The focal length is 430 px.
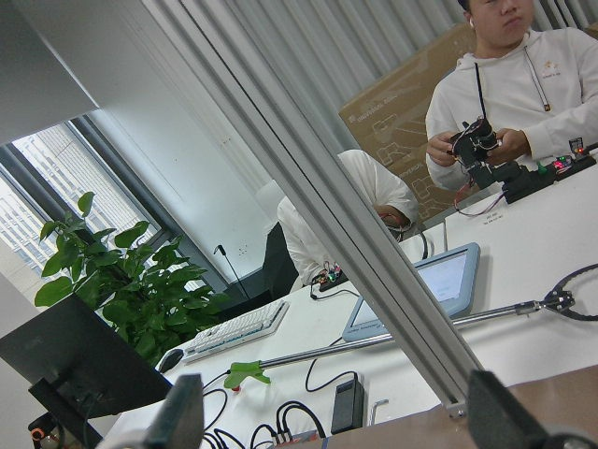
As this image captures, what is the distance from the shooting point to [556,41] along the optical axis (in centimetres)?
124.1

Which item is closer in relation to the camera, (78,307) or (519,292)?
(519,292)

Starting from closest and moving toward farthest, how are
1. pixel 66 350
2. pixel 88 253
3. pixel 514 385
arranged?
pixel 514 385
pixel 66 350
pixel 88 253

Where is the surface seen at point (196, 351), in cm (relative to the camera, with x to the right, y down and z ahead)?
(-35.3, 42.5, 142.0)

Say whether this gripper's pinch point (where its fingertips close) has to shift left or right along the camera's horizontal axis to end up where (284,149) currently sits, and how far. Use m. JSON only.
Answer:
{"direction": "left", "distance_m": 0.030}

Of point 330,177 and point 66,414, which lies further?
point 66,414

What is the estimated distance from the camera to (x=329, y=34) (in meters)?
2.986

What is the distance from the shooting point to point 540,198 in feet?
3.123

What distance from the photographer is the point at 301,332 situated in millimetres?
1117

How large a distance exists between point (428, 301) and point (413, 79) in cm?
243.0

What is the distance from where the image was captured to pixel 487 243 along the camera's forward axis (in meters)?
0.937

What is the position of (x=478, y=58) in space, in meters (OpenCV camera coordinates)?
(0.542, -0.507, 1.339)

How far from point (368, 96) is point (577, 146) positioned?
166.8 cm

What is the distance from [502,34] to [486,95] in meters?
0.174

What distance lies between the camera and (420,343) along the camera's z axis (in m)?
0.485

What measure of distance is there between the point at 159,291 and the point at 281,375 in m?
2.048

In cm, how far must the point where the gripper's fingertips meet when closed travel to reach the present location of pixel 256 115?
30.3

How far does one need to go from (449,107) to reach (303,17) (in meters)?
1.954

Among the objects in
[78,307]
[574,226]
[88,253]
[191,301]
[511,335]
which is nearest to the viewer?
[511,335]

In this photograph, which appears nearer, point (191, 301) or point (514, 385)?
point (514, 385)

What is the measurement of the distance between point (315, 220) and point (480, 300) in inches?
19.45

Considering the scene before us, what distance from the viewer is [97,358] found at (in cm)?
95.5

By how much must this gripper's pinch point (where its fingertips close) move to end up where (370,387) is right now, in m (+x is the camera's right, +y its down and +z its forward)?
(0.110, 0.241, 0.626)

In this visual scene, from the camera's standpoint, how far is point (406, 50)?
2.928 metres

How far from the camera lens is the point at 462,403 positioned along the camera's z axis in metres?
0.508

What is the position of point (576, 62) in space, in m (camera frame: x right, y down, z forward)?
(0.768, -0.451, 1.213)

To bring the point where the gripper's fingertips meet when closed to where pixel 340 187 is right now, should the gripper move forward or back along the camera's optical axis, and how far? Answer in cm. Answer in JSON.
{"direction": "forward", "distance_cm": 26.8}
